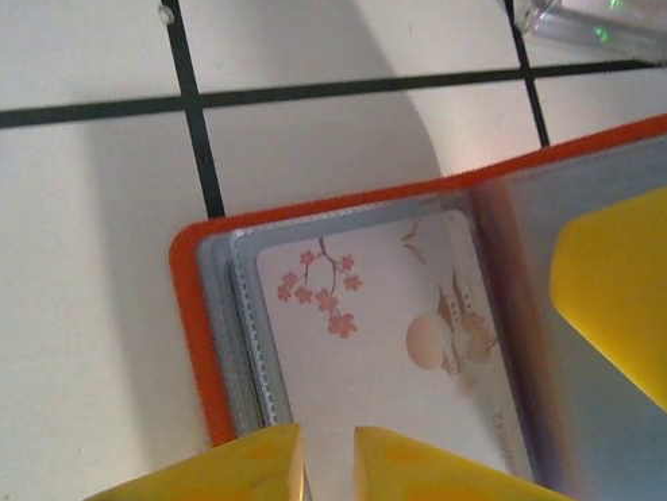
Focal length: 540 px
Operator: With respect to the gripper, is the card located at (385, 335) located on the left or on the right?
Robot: Pretty sure it's right.
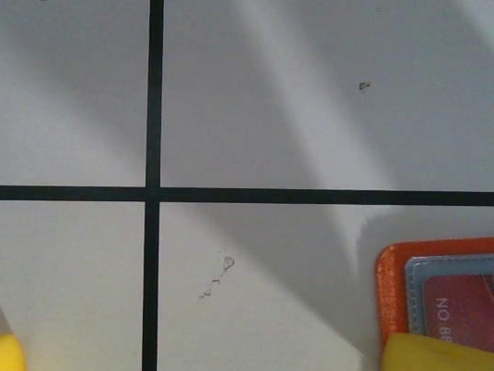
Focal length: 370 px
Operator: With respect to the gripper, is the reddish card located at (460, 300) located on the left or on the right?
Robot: Pretty sure it's right.
